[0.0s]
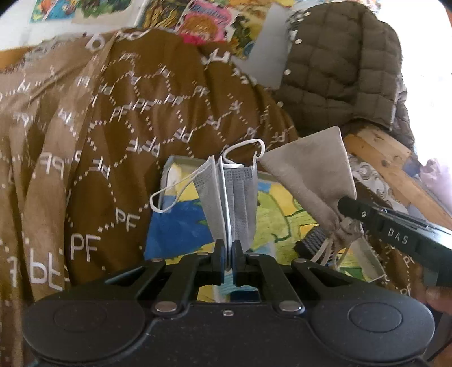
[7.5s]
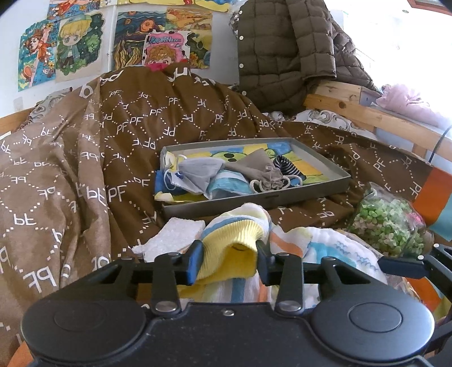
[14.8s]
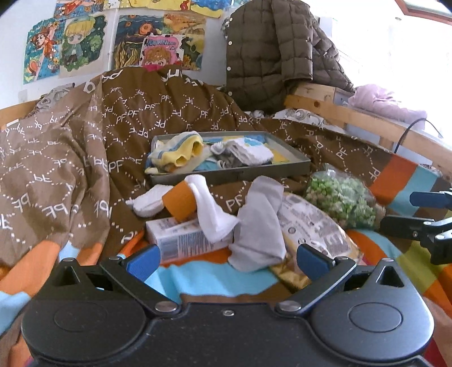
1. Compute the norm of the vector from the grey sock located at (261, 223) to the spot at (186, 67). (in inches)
45
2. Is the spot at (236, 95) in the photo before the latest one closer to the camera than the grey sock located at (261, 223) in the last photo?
no
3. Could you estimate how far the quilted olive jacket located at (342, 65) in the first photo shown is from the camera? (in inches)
22
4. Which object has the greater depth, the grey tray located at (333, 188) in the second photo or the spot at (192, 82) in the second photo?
spot at (192, 82) in the second photo
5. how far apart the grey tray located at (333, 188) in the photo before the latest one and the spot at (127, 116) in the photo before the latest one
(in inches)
19
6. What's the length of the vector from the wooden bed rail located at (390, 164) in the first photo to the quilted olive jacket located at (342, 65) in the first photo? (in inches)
15
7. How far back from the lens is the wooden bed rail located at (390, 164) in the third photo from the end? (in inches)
20
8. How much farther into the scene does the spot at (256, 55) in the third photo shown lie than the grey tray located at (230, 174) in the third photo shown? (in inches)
15
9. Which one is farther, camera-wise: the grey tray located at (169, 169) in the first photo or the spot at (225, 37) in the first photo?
spot at (225, 37) in the first photo
